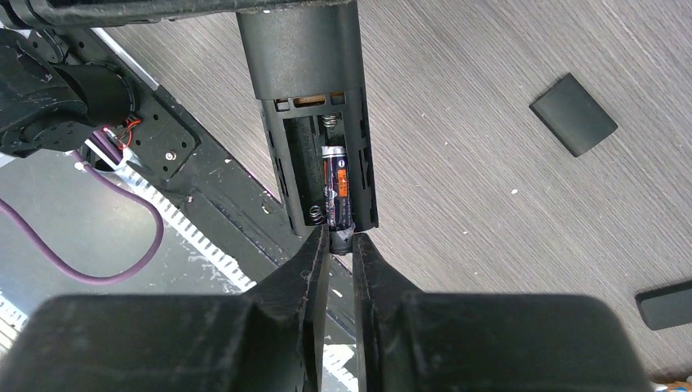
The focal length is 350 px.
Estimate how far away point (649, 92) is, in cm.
28.6
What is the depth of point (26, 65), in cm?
25.5
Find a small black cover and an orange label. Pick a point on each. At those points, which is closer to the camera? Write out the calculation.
Small black cover: pixel (565, 108), depth ≈ 29.5 cm
Orange label: pixel (342, 171), depth ≈ 13.5 cm
Depths: 13.5 < 29.5
Answer: orange label
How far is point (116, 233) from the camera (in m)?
0.449
